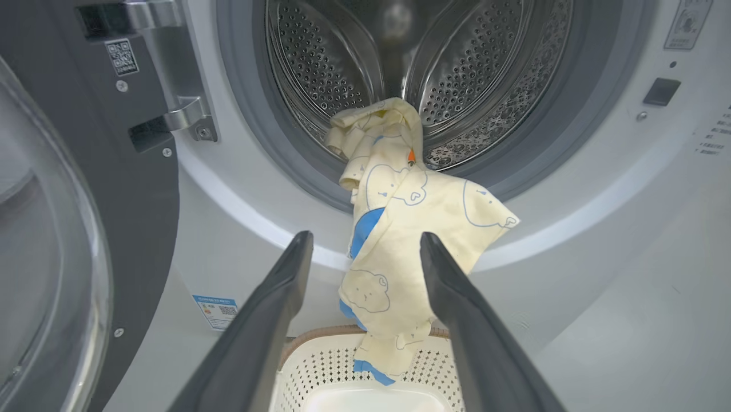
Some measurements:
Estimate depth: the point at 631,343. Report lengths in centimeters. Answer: I'd say 54.5 cm.
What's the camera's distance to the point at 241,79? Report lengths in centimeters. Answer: Its depth is about 23.1 cm.
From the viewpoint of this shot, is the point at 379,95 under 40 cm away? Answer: No
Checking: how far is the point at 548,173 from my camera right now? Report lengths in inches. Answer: Close to 10.9 in.
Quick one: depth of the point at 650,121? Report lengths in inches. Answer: The depth is 9.2 in.
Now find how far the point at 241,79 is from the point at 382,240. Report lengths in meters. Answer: 0.194 m
